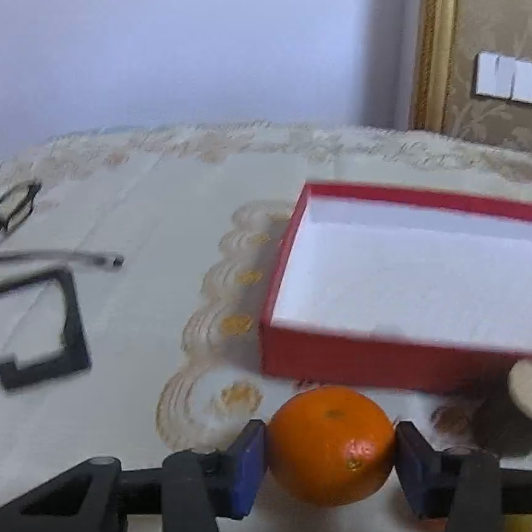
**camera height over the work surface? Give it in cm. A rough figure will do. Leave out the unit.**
15

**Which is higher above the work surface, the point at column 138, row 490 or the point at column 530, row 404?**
point at column 138, row 490

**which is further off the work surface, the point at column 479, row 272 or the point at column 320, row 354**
point at column 320, row 354

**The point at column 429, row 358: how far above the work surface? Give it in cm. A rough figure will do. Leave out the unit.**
3

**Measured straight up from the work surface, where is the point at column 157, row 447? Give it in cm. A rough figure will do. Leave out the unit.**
0

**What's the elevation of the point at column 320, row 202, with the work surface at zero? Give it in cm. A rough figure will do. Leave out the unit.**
2

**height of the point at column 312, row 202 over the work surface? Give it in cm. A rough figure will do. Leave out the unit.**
2

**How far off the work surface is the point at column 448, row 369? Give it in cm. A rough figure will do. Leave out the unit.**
2

